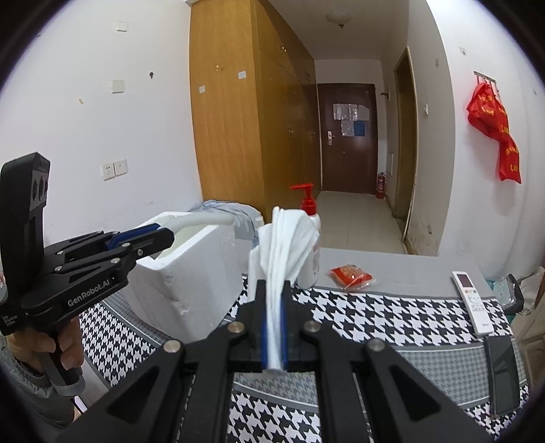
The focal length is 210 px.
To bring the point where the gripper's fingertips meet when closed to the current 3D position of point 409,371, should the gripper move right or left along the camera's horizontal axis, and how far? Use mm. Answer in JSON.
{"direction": "right", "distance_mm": 44}

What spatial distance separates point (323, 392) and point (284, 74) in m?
2.218

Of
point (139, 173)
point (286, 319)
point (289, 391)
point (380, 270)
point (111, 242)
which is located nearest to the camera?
point (286, 319)

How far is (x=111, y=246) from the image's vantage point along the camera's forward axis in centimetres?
14.2

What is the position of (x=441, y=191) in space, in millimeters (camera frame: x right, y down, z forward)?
(1125, -269, 1029)

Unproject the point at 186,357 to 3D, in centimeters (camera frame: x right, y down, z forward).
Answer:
(-3.2, 4.7, 6.3)

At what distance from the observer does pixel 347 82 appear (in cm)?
277.6

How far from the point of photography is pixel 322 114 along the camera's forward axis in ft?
10.554

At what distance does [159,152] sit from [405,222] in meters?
2.721

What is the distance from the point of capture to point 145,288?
0.241 m

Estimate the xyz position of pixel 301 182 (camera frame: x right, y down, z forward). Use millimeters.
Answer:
(349, -592, 2444)

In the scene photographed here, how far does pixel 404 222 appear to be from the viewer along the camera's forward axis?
7.490 ft

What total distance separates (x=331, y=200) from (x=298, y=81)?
1912 millimetres

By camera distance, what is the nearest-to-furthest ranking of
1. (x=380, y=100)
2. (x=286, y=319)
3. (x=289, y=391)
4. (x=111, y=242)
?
(x=286, y=319)
(x=111, y=242)
(x=289, y=391)
(x=380, y=100)

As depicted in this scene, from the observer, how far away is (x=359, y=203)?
304.8 centimetres

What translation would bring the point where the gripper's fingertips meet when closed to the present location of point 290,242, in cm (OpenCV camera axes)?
(0.9, -3.0, -0.7)

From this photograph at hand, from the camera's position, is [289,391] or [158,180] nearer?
[289,391]

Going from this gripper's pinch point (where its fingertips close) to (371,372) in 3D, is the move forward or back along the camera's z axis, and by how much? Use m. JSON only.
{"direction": "back", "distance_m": 0.077}

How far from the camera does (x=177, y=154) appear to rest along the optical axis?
1.365 meters

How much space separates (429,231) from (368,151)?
2.450 m

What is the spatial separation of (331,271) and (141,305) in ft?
1.210

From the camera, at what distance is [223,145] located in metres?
1.443

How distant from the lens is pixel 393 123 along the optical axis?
232.3cm

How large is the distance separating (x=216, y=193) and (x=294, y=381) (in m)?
1.599

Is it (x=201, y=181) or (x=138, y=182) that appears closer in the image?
(x=138, y=182)

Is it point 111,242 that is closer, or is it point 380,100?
point 111,242

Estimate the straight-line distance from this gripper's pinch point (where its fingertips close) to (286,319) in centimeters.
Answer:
4.7
